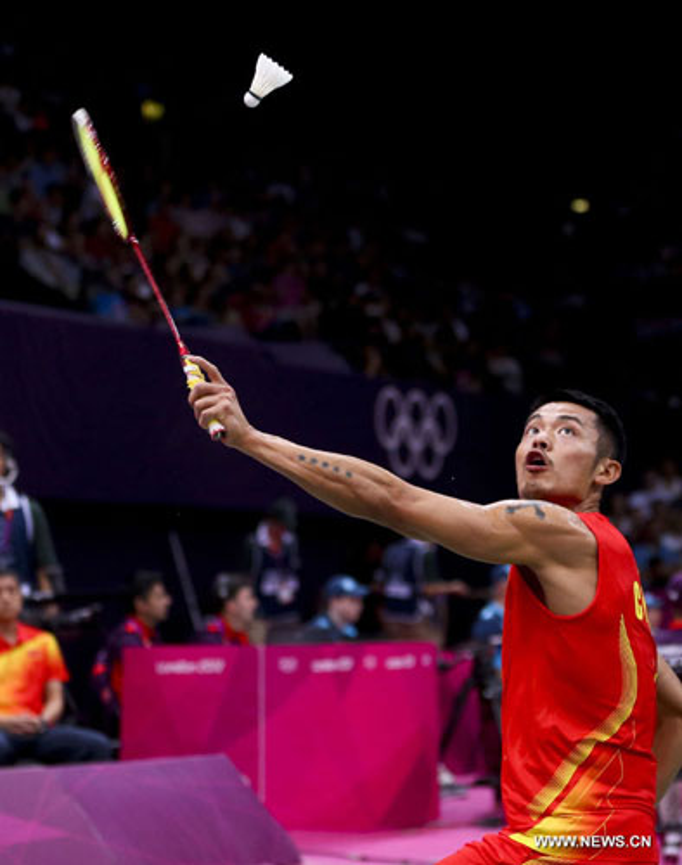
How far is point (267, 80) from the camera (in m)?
3.920
